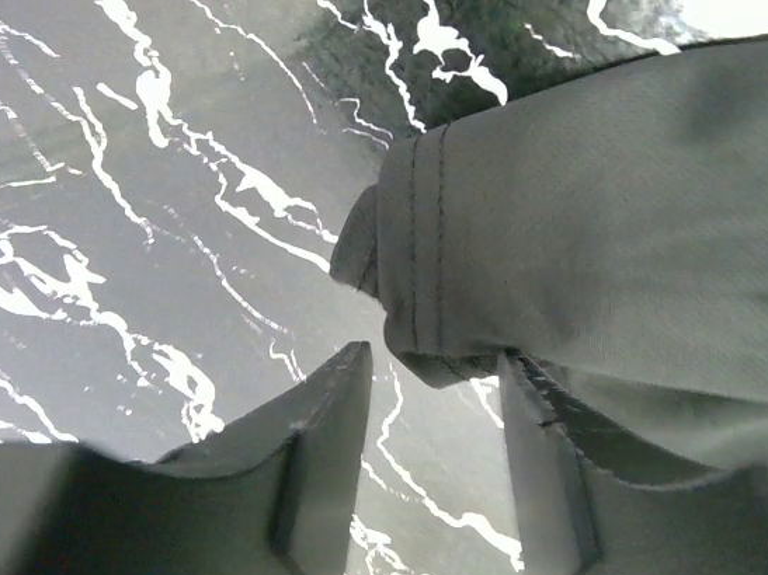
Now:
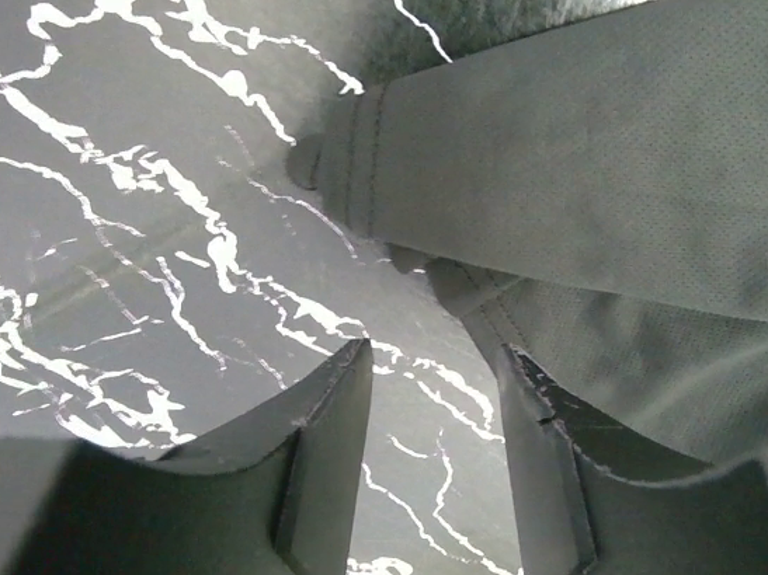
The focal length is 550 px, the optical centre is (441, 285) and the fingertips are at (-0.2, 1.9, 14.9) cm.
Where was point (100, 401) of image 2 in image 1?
[10, 260]
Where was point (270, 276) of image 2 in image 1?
[210, 133]
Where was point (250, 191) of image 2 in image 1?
[190, 12]
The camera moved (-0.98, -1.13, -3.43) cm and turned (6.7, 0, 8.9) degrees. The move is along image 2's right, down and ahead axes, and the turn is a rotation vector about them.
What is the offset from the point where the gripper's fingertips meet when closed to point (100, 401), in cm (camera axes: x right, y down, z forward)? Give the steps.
Match in image 1: (10, 260)
Lens distortion: small
Corrected for the turn = (10, 260) rotated by (-6.7, 0, -8.9) degrees = (13, 392)
Parallax in x = 13 - 100 = -87 px
Pixels from centre = 13 - 441 = -428 px
Depth = (focal length * move right - pixels from centre * move ahead) / parallax = (550 * (-0.98) - (-428) * (-3.43)) / (-87) = (-539 - 1468.04) / (-87) = -2007.04 / (-87) = 23.1 cm
Right of the camera: about -14.5 cm
Down from the camera: about 5.0 cm
From the fingertips = (right, down, depth) - fingertips = (-14.5, 5.0, 23.1) - (-0.2, 1.9, 14.9) = (-14.3, 3.1, 8.2) cm
Between the fingers? no
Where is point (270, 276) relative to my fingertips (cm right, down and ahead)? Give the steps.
Match in image 1: (210, 133)
Lens distortion: small
Corrected for the turn = (210, 133) rotated by (-6.7, 0, -8.9) degrees = (199, 236)
Parallax in x = 199 - 270 = -71 px
Pixels from centre = 199 - 441 = -242 px
Depth = (focal length * move right - pixels from centre * move ahead) / parallax = (550 * (-0.98) - (-242) * (-3.43)) / (-71) = (-539 - 830.06) / (-71) = -1369.06 / (-71) = 19.3 cm
Right of the camera = (x - centre x) * depth / focal length = (270 - 441) * 19.3 / 550 = -6.0 cm
Down from the camera = (y - centre y) * depth / focal length = (276 - 285) * 19.3 / 550 = -0.3 cm
From the fingertips = (right, down, depth) - fingertips = (-6.0, -0.3, 19.3) - (-0.2, 1.9, 14.9) = (-5.8, -2.2, 4.4) cm
Between the fingers? no
